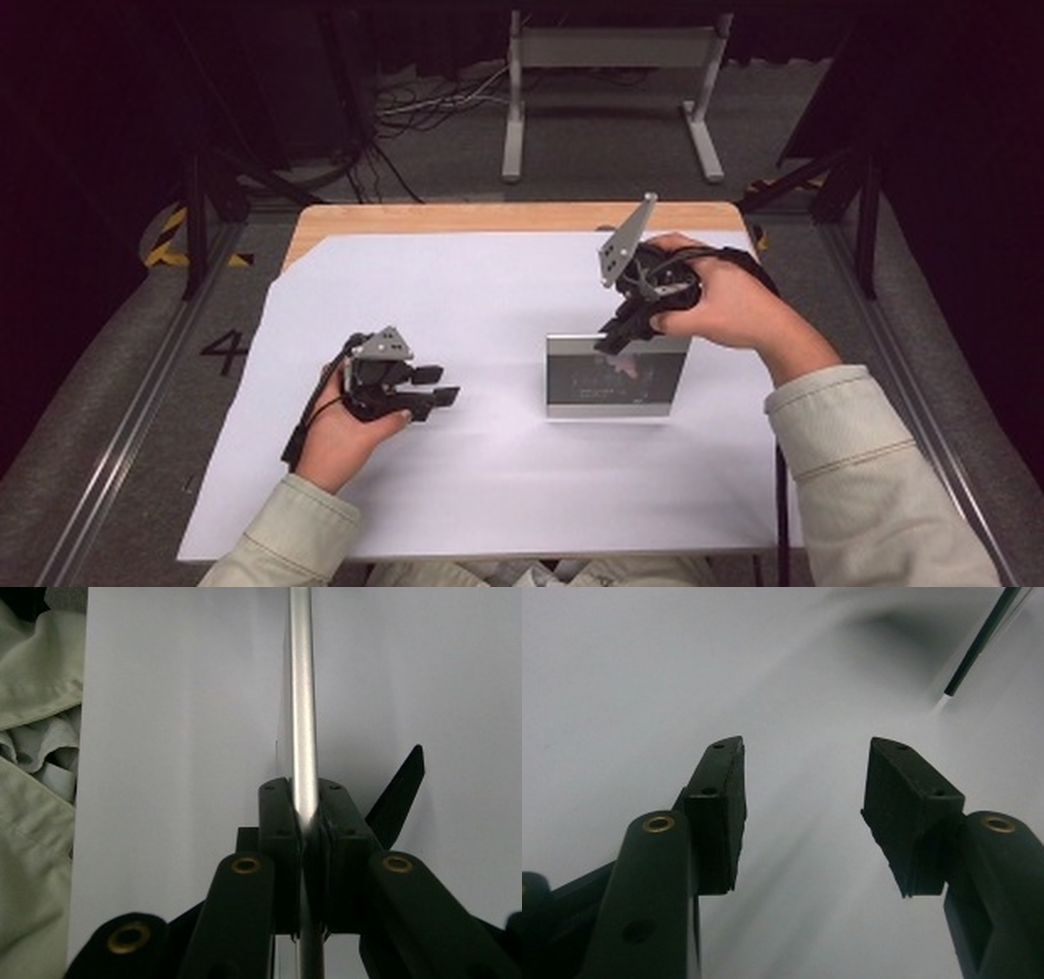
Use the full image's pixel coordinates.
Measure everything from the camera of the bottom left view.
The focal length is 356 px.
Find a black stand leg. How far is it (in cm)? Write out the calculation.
Position in the image: (397, 796)
Edges: (386, 789), (412, 801)
Size in pixels = √((412 − 386)² + (801 − 789)²) = 29 px
Physical size ≈ 2.0 cm
Depth = focal length × physical size / size in pixels = 356 × 2.0 / 29 = 24.6 cm
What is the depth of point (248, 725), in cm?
27.0
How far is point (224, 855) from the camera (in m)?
0.256
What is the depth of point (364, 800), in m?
0.252
